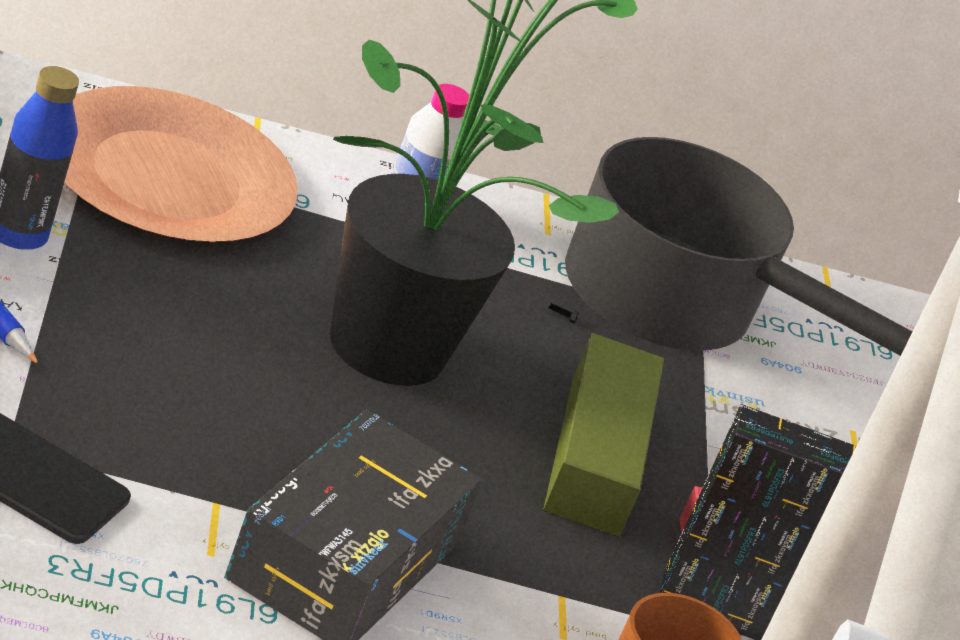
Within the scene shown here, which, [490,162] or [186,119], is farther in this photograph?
[490,162]

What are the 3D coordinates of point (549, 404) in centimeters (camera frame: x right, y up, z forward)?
(5.4, -6.6, 235.6)

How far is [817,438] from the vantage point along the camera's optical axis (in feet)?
7.000

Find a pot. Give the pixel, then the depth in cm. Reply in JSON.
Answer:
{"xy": [704, 220], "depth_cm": 258.6}

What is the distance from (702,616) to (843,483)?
27.4 cm

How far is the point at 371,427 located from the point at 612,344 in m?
0.280

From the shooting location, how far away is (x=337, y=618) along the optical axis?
2040 millimetres

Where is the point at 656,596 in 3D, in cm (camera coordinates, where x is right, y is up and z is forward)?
(12.1, -18.9, 207.2)

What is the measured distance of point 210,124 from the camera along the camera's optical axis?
2505mm

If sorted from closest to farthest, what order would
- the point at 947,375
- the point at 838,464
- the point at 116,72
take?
the point at 947,375
the point at 838,464
the point at 116,72

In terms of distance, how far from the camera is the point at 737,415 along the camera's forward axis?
2.134 m

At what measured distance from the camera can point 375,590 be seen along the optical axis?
203.4cm

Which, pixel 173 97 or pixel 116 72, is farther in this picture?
pixel 116 72

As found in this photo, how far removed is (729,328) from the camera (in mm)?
2482

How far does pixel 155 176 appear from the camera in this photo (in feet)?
7.982

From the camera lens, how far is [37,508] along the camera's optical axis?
206.1cm

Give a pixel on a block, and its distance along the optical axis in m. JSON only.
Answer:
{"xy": [605, 435], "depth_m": 2.259}

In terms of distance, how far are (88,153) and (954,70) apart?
33.71 inches

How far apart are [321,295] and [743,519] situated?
1.383ft
